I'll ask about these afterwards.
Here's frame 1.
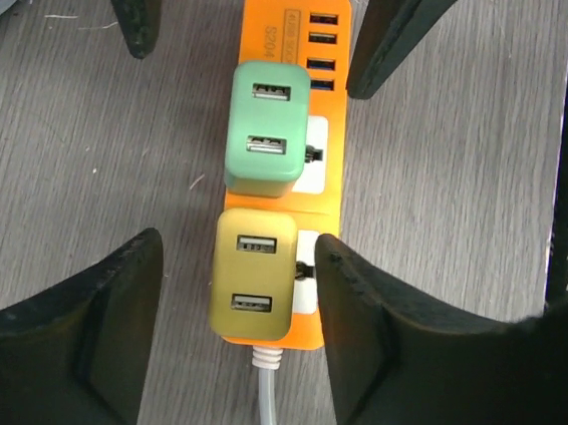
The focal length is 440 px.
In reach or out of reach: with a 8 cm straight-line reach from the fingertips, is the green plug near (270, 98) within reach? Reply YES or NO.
YES
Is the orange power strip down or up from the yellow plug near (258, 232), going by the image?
up
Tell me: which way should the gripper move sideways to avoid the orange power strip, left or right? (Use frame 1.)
left
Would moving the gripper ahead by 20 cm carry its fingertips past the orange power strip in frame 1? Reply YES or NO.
YES
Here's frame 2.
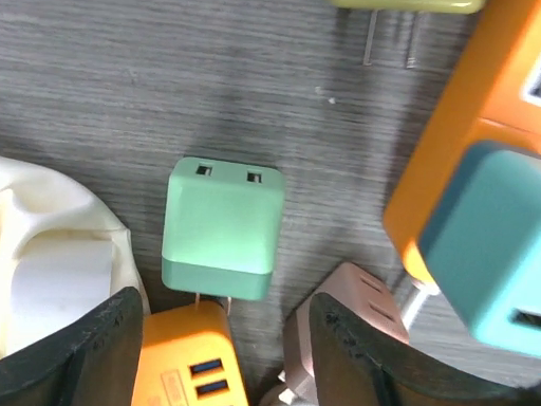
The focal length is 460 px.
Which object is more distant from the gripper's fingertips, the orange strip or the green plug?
the orange strip
